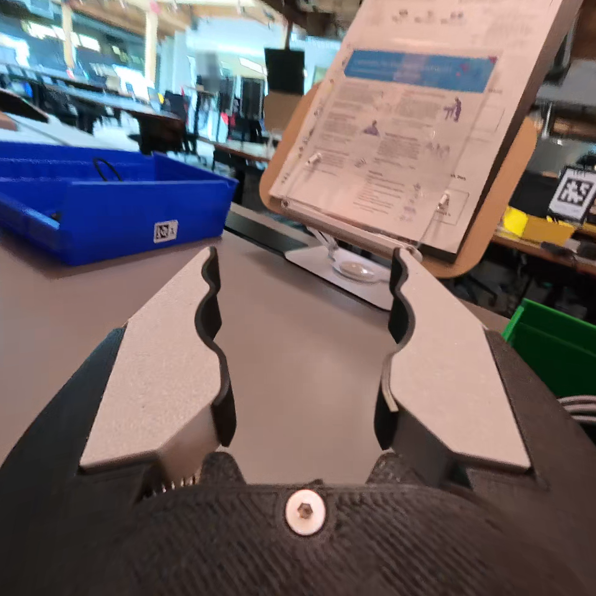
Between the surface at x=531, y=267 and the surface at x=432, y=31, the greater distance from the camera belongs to the surface at x=531, y=267.
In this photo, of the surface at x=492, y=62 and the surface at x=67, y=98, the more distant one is the surface at x=67, y=98.
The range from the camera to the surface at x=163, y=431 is three inches.
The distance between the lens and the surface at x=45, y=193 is twenty inches.
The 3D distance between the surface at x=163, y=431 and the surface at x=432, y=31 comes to twenty-four inches.
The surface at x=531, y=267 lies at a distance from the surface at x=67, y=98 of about one hundred sixty-two inches.
